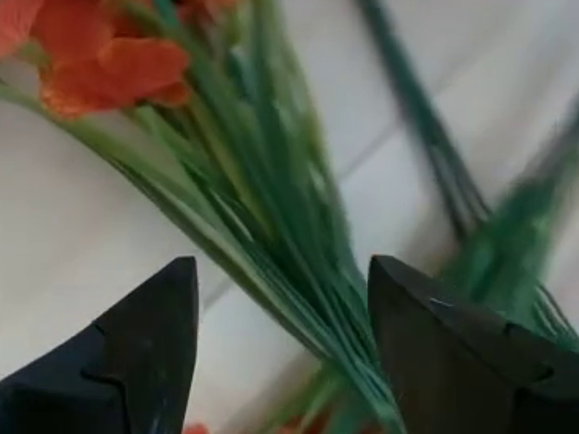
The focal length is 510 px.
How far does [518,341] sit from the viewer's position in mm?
72

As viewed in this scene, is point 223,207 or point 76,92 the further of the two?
point 223,207

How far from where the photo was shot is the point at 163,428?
0.248 ft

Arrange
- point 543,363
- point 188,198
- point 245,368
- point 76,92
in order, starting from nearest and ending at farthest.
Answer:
point 543,363, point 76,92, point 188,198, point 245,368

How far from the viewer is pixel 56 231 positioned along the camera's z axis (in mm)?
152

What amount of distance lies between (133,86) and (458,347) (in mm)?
103

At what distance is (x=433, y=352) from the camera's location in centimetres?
8.0

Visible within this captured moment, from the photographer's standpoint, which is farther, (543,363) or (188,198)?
(188,198)

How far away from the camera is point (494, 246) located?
0.656 feet

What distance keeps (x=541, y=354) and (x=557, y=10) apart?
0.175 metres

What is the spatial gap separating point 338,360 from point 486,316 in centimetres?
11.6

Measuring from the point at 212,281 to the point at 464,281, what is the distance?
9.3 cm

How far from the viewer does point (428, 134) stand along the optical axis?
18.9cm

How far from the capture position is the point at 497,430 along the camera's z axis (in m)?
0.066

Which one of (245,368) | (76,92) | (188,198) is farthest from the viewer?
(245,368)

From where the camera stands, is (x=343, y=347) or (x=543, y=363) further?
(x=343, y=347)

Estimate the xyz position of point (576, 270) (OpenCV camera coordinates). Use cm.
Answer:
(11.9, 2.2, 22.5)

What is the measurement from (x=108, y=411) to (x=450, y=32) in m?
0.176

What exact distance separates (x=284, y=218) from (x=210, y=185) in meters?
0.027

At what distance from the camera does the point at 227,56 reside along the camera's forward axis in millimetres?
149

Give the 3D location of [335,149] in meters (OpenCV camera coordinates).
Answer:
(0.015, -0.024, 0.178)

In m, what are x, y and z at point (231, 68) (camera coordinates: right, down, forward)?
(-0.018, -0.045, 0.150)

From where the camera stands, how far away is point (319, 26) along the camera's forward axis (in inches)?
6.61
